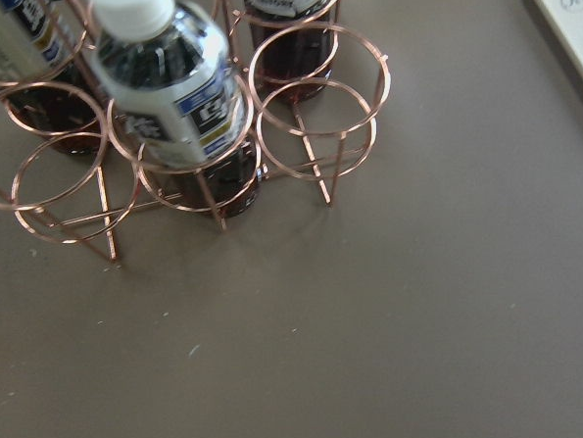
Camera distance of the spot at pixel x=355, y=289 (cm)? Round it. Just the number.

35

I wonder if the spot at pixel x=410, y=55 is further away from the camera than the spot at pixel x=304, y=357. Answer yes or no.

yes

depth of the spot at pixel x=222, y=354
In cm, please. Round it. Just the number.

33

